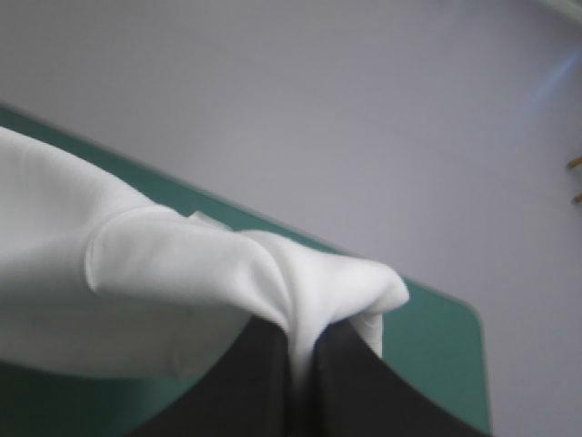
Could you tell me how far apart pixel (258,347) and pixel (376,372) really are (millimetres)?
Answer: 22 mm.
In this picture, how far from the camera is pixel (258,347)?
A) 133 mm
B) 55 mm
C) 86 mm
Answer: C
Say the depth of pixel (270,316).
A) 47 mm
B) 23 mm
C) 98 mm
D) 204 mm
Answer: C
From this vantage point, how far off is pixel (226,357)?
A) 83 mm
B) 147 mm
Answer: A
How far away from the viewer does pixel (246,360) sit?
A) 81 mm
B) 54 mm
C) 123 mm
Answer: A
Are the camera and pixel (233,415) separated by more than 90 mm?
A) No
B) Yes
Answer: A
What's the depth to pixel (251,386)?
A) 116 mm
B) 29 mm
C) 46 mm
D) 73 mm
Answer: D
